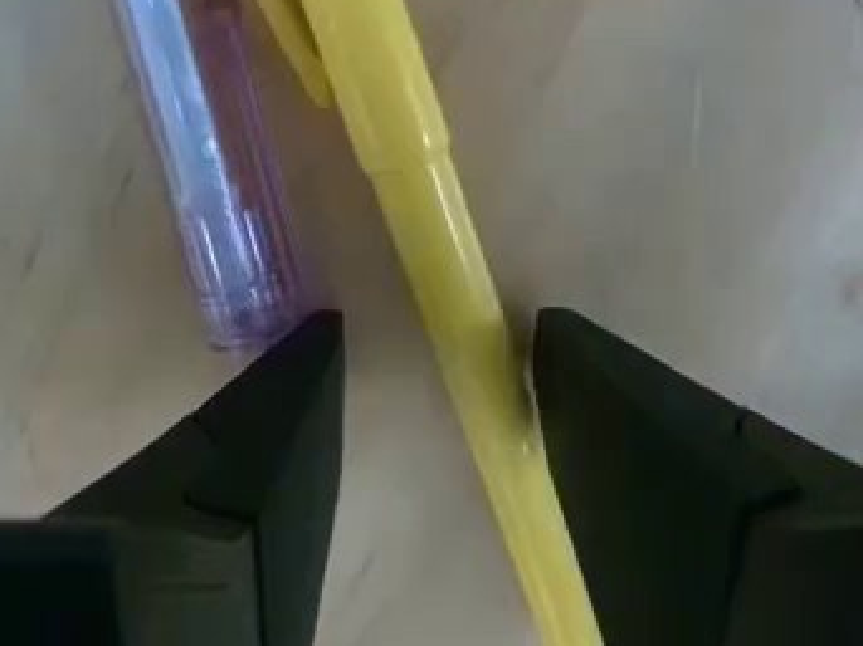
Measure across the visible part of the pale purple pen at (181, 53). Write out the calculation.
True size ≈ 1.3 cm
Edges: (131, 67), (240, 37)
Apparent size = √((240 - 131)² + (67 - 37)²) = 113 px
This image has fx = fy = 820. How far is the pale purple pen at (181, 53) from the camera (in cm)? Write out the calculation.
Depth = focal length × true size / apparent size = 820 × 1.3 / 113 = 9.4 cm
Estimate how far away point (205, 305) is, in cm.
10.3
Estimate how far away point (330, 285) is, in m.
0.104
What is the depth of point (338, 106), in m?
0.098
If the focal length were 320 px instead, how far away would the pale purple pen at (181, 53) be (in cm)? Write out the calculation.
Depth = focal length × true size / apparent size = 320 × 1.3 / 113 = 3.7 cm
